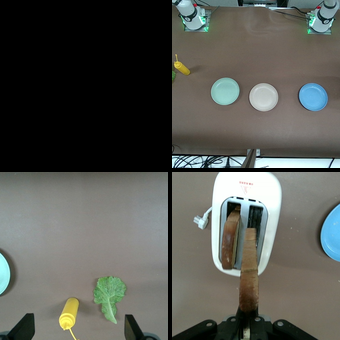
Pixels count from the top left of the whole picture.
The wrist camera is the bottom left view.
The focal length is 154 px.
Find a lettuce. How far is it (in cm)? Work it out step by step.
Pixel: (108, 292)
Opposite edges: (103, 313), (113, 277)
Span in the image = sqrt((113 - 103)^2 + (313 - 277)^2) = 37 px
True span: about 14.0 cm
Depth = focal length * true span / span in the image = 154 * 14.0 / 37 = 58.3 cm
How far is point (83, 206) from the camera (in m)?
0.53
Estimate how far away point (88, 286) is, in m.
0.57
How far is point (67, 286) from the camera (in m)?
0.57
